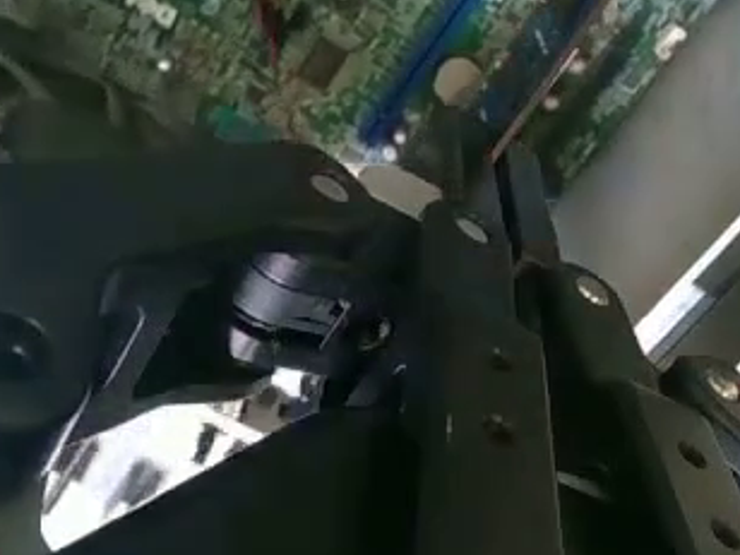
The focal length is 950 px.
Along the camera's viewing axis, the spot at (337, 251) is 11 cm out.
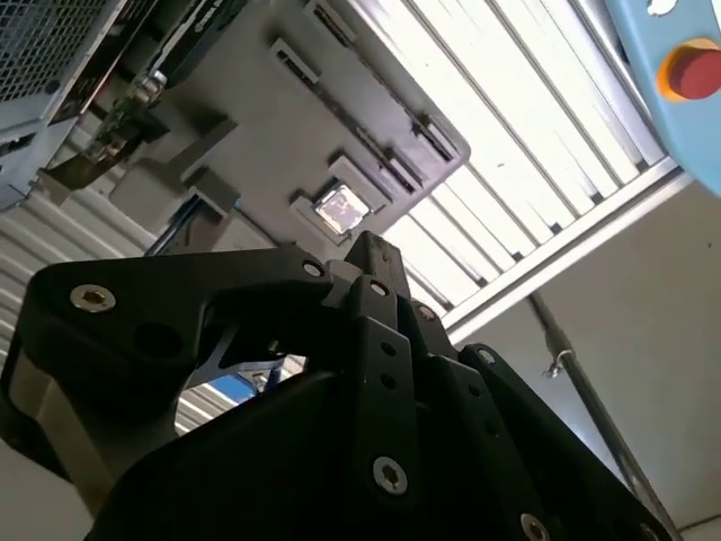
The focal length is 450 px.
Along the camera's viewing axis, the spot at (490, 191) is 37 cm out.
